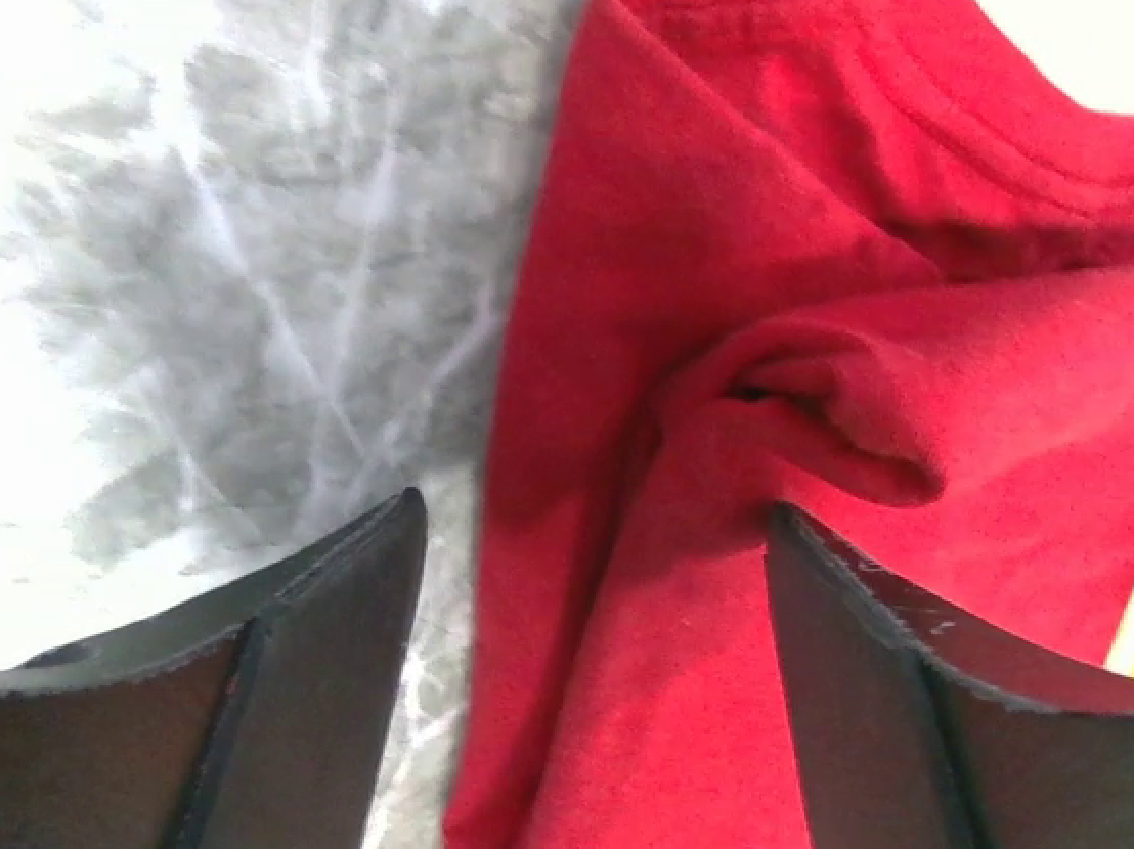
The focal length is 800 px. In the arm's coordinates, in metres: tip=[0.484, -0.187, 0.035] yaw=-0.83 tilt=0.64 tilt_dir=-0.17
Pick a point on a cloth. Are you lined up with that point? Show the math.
Cloth: at (848, 273)
Spot straight below the gripper: (573, 493)
Gap right in the image ≈ 0.058 m
Gap up in the image ≈ 0.037 m
Image right, in the arm's axes = (cos(yaw), sin(yaw)) = (cos(-0.83), sin(-0.83)) = (0.675, -0.738)
Image up, in the arm's axes = (-sin(yaw), cos(yaw)) = (0.738, 0.675)
Move = gap right × image right + gap up × image up = 0.058 × (0.675, -0.738) + 0.037 × (0.738, 0.675) = (0.066, -0.018) m
New position = tip + move = (0.484, -0.187) + (0.066, -0.018) = (0.550, -0.205) m
Distance to move = √(0.066² + (-0.018)²) = 0.068 m
Lined up (within 0.02 m)? 0.068 ≥ 0.02, so no
